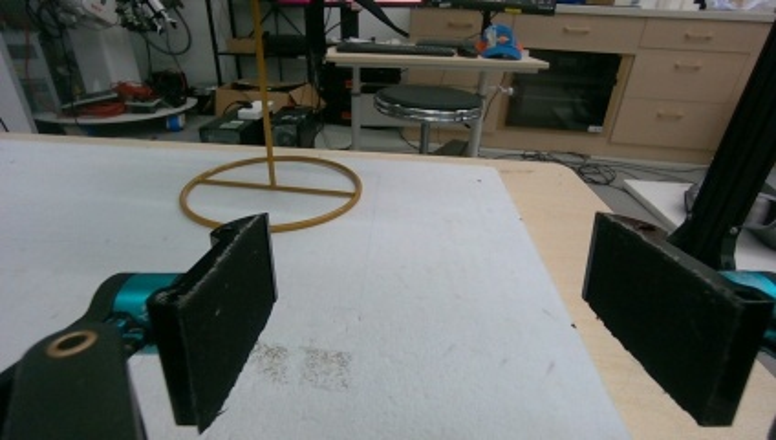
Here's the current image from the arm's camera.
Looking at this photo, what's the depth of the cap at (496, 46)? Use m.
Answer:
About 1.47 m
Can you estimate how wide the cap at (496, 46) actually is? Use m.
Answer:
About 0.13 m
